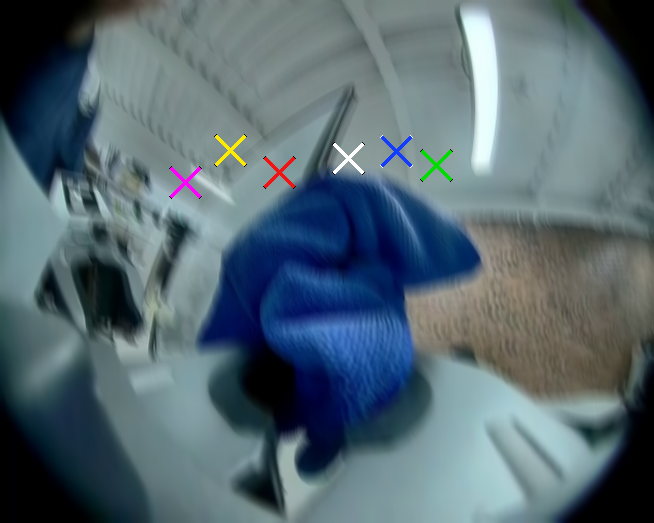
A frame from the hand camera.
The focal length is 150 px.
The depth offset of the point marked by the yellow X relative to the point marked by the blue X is 0.4 m.
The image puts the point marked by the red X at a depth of 2.0 m.
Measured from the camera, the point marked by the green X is 1.2 m away.
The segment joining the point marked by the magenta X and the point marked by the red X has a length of 2.1 m.
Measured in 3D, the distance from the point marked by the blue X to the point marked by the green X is 0.4 m.
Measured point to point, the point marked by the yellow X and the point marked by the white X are 1.6 m apart.
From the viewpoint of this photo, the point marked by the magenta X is 2.2 m away.
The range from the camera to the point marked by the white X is 1.6 m.
